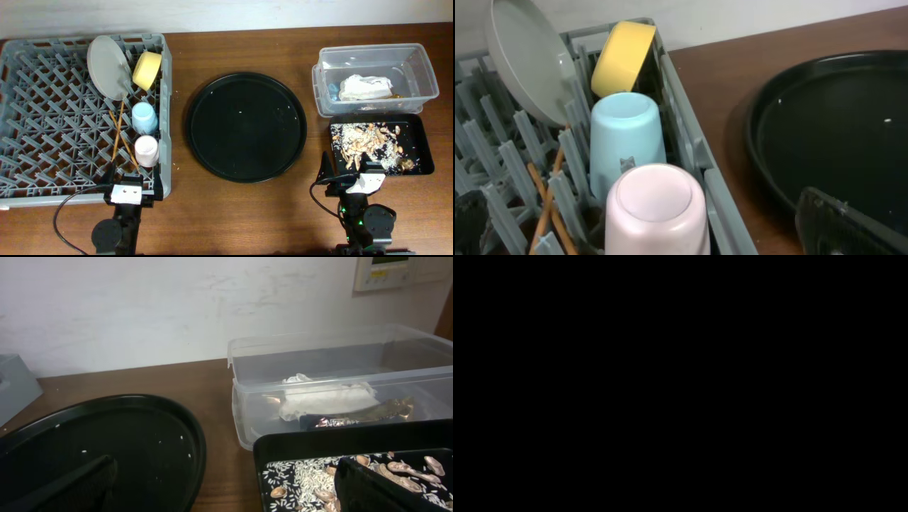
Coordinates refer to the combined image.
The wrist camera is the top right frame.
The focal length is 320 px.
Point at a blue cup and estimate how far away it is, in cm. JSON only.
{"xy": [625, 137], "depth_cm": 24.9}
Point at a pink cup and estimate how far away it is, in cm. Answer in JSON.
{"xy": [654, 210], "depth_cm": 17.4}
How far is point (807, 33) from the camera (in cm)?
58.4
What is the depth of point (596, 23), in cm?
58.4
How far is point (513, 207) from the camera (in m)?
0.32
